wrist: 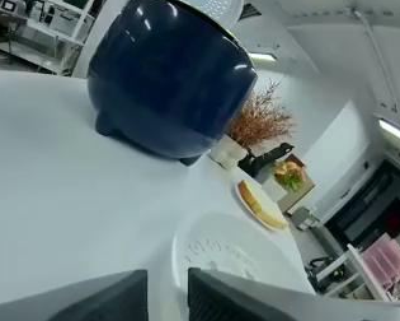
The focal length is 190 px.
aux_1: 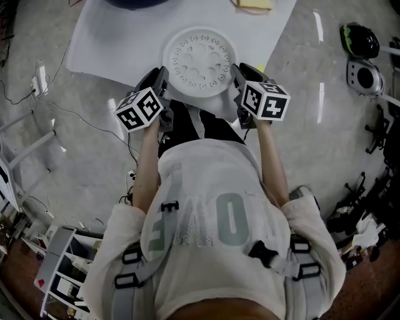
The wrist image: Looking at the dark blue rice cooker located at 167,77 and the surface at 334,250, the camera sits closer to the dark blue rice cooker located at 167,77.
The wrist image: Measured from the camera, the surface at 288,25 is 281.9 centimetres away.
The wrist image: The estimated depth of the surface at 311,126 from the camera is 324.7 centimetres.
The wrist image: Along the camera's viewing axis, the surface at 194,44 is 22.1 centimetres out.
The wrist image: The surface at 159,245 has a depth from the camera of 17.8 centimetres.
